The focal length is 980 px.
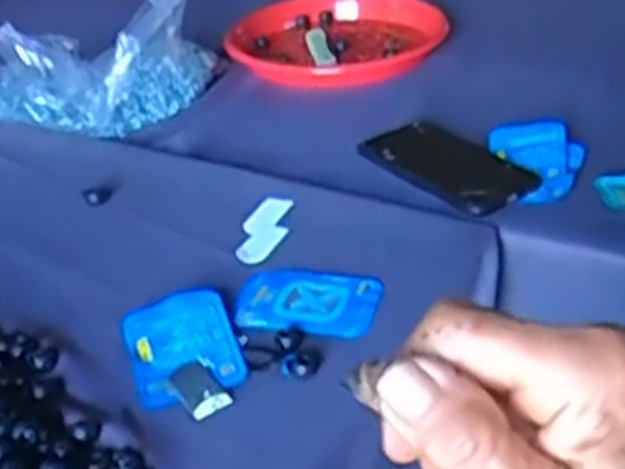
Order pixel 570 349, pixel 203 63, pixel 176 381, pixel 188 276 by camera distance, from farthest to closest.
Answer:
pixel 203 63 → pixel 188 276 → pixel 176 381 → pixel 570 349

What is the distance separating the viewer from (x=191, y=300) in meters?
0.656

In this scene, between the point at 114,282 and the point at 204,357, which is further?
the point at 114,282

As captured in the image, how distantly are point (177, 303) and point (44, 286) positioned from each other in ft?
0.394

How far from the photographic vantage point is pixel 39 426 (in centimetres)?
56.7

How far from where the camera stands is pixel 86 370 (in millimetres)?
620

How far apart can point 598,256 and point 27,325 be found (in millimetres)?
392

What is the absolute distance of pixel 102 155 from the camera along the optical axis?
87.1 centimetres

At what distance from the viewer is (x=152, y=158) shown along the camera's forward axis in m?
0.854

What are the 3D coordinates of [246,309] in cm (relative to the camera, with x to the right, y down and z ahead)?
(-4.3, 5.0, 65.9)

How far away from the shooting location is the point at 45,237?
2.523 feet

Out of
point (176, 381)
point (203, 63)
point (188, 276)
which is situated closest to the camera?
point (176, 381)

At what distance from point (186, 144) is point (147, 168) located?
5.1 centimetres

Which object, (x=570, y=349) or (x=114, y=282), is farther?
(x=114, y=282)

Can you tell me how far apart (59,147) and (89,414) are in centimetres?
36.8

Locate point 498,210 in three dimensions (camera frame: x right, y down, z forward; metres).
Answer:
(0.140, -0.018, 0.733)

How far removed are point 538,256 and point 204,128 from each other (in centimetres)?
34.2

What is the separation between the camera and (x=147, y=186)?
2.663 feet

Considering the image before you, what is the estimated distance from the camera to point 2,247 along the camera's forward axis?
2.520 ft

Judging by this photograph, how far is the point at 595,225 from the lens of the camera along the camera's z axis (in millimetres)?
715

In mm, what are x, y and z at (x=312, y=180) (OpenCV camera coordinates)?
(0, -43, 796)

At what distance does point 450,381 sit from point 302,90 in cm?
75.5

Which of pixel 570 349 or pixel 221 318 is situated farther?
pixel 221 318
